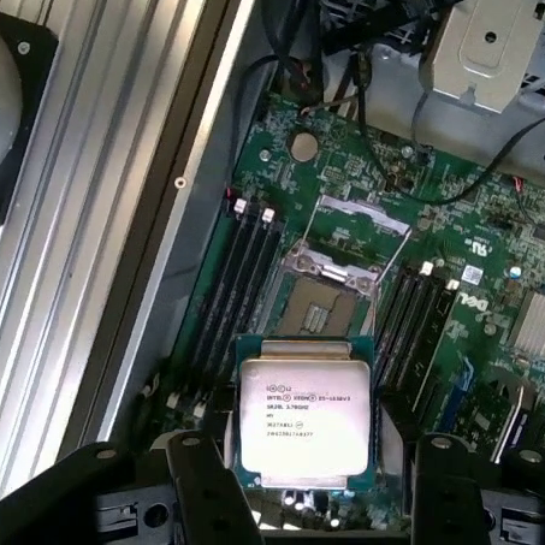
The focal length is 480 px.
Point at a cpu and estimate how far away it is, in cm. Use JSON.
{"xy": [304, 415], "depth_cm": 14.1}
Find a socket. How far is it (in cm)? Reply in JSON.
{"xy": [326, 298], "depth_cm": 34.1}
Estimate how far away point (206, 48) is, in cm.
18.8
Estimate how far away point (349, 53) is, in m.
0.349
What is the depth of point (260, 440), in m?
0.141
